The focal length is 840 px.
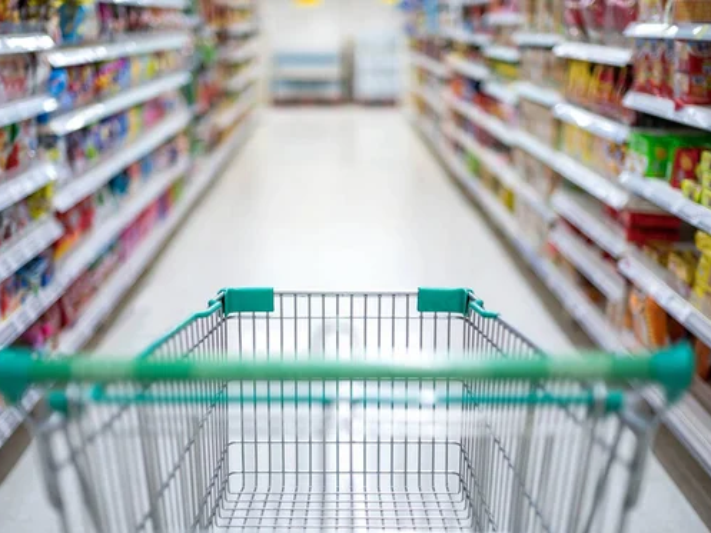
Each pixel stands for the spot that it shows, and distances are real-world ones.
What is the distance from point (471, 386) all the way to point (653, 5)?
2043 millimetres

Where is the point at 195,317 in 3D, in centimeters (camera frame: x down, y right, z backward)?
(12, -37, -192)

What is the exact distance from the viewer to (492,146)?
7.34m

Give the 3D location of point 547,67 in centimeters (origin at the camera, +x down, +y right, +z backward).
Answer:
(-121, 117, -516)

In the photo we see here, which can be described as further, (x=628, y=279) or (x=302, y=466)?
(x=628, y=279)

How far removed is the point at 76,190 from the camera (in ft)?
12.9

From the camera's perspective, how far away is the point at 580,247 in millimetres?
4459

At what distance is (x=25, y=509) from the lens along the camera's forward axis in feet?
9.02

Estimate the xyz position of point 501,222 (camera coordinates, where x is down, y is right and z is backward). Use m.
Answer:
(-0.32, 1.07, -6.18)

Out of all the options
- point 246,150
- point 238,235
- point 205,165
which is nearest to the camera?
point 238,235

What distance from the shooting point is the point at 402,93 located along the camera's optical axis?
53.0ft

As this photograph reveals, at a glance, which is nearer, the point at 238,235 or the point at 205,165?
the point at 238,235

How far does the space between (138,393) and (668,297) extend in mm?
2193

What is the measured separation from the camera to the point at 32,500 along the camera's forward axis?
280 cm

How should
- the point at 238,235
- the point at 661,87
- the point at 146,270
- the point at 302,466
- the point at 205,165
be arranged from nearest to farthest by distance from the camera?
1. the point at 302,466
2. the point at 661,87
3. the point at 146,270
4. the point at 238,235
5. the point at 205,165

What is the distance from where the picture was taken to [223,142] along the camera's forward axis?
997cm

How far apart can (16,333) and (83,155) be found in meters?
1.56

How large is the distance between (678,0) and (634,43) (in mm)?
625

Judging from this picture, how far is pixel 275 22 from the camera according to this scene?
16.2 meters

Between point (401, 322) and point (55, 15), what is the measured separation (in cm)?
211

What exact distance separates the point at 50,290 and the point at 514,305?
105 inches

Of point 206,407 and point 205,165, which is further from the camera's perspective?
point 205,165

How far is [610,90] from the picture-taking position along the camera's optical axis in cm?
404
